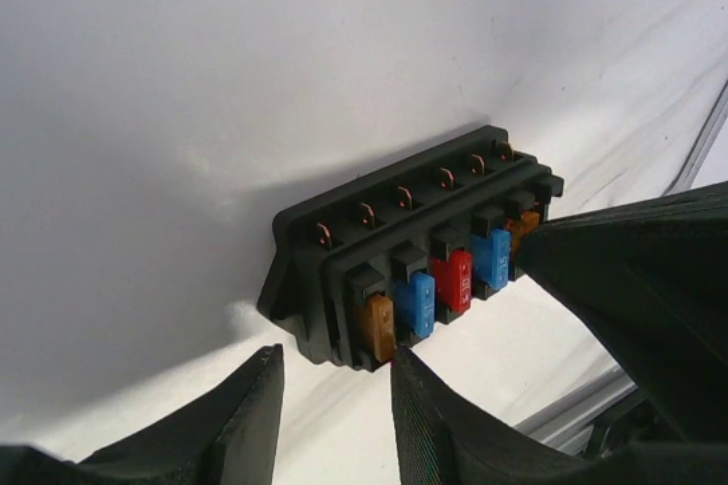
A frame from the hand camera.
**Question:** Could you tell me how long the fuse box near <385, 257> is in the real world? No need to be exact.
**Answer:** 11 centimeters.

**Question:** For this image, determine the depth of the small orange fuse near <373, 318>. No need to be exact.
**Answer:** 14 centimeters.

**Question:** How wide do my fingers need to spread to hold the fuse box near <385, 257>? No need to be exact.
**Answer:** 5 centimeters.

